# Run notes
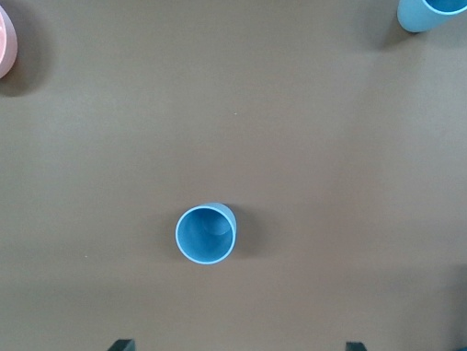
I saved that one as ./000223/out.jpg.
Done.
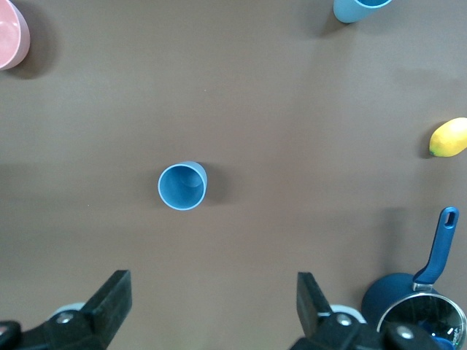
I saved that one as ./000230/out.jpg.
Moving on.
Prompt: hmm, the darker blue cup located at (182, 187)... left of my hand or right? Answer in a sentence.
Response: Relative to the end effector, the darker blue cup located at (182, 187) falls on the left.

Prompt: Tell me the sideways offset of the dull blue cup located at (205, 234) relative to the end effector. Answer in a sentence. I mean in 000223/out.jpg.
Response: Lining my fingers up with the dull blue cup located at (205, 234) takes a sideways move of 82 mm to the left.

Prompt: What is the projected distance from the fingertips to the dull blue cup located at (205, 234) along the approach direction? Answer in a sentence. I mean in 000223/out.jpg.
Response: For the fingertips to be even with the dull blue cup located at (205, 234), the arm must advance 399 mm.

